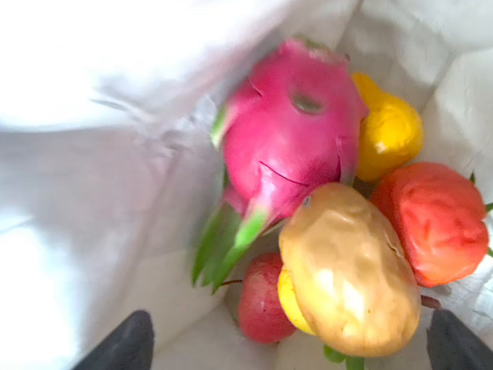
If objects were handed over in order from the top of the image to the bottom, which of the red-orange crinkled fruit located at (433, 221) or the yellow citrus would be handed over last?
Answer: The red-orange crinkled fruit
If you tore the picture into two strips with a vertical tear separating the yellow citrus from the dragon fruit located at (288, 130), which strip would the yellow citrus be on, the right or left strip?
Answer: Right
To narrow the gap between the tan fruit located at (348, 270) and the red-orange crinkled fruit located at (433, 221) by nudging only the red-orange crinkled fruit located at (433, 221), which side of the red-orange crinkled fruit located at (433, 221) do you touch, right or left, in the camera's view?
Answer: Right
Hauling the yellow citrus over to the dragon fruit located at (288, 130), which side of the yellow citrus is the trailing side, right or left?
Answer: Right
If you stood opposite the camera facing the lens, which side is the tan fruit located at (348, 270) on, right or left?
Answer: Left
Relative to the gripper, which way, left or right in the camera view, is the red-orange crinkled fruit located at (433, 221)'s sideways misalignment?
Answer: Right
